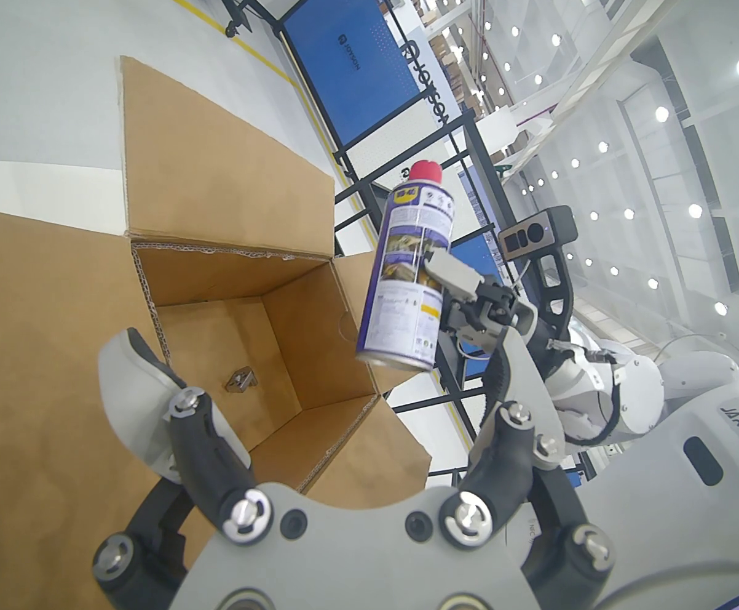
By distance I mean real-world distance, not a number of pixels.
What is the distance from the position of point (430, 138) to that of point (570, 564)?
39.33 inches

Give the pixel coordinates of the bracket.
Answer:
(241, 379)

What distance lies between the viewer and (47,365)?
0.12m

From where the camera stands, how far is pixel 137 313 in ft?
0.55

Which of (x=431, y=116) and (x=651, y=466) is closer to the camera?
(x=651, y=466)

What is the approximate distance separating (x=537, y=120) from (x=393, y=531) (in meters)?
5.82

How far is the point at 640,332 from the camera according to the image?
15.682 feet

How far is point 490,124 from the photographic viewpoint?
162.57 inches

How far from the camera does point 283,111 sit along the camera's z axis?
2.42 metres

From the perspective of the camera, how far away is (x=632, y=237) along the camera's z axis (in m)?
4.57

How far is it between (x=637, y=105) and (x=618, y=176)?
0.95 meters

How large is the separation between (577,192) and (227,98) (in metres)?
5.70

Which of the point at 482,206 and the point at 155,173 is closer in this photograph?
the point at 155,173

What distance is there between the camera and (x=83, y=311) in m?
0.14

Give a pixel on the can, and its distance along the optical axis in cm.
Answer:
(409, 263), 23.2 cm

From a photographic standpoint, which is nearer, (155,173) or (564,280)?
(155,173)

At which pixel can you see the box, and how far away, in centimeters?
(216, 173), 23.9 centimeters

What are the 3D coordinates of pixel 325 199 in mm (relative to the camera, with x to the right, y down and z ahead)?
(-62, -149, 419)

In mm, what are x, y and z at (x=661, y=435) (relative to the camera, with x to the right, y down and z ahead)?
(376, 166, 358)

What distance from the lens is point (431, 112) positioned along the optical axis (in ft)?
9.04
